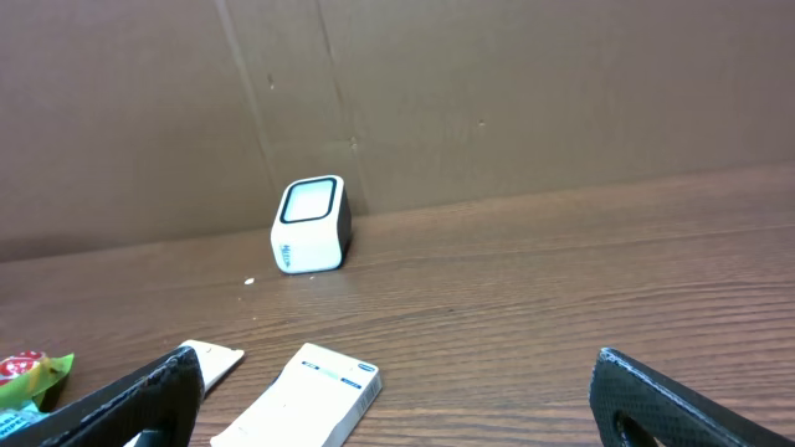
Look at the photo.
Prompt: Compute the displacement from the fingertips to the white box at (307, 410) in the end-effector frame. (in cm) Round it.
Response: Left: 6 cm, down: 18 cm and forward: 14 cm.

